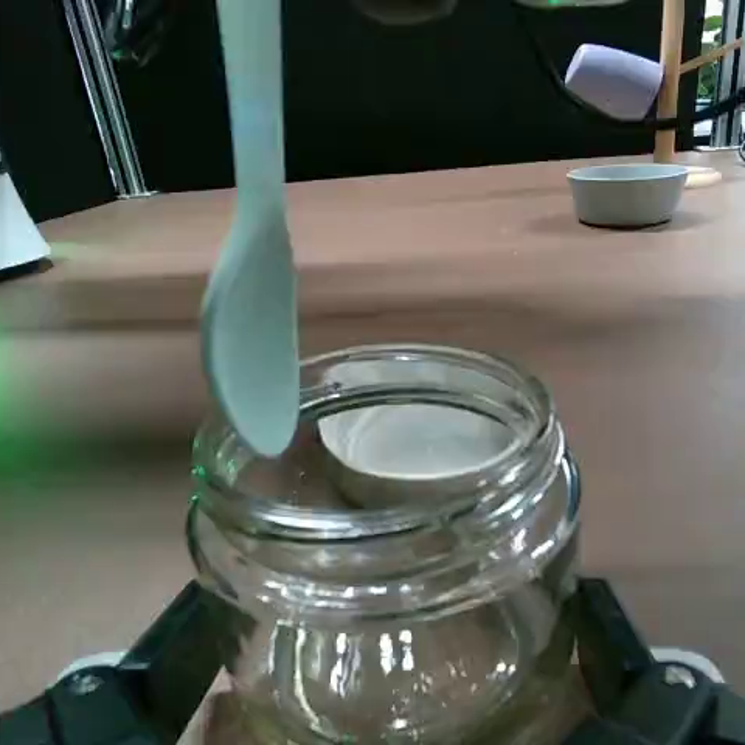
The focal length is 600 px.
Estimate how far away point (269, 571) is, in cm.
11.1
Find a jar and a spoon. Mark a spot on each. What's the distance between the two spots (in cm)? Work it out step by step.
Jar: pixel (390, 559), depth ≈ 10.7 cm
Spoon: pixel (247, 306), depth ≈ 12.1 cm
Offset across the image ≈ 5.6 cm
Depth offset = 12.1 - 10.7 = 1.4 cm
Total distance = √(offset across the image² + depth offset²) = √(5.6² + 1.4²) = 5.8 cm
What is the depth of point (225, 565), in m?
0.116
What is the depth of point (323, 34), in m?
1.058
